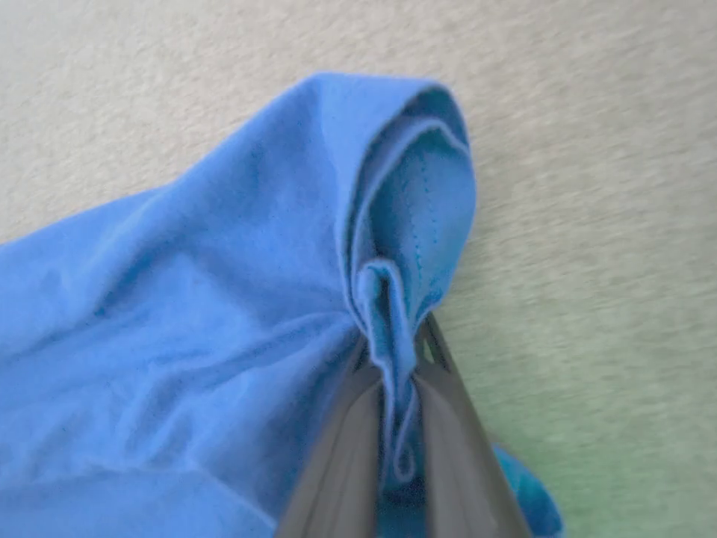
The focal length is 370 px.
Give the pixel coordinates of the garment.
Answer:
(151,336)

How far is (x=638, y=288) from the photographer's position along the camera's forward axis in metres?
0.083

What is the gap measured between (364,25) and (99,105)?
119 mm

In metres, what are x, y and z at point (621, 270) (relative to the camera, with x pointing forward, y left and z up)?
(0.085, -0.066, 0.000)

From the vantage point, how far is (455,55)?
0.374 feet

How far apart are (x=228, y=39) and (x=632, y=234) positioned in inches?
6.15

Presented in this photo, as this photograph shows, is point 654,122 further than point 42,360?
No

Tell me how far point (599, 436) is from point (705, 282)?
46 mm

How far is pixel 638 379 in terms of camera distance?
79 mm

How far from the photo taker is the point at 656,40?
0.093m

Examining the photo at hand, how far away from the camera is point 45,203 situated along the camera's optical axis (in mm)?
168

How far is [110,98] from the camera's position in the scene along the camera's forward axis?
6.69 inches

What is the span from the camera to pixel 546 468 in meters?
0.083

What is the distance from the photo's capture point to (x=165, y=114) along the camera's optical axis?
154mm

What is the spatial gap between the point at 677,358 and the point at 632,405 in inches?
0.61

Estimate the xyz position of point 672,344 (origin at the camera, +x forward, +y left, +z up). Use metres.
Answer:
(0.078, -0.075, -0.018)

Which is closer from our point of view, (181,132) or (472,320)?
(472,320)

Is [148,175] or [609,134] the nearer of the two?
[609,134]
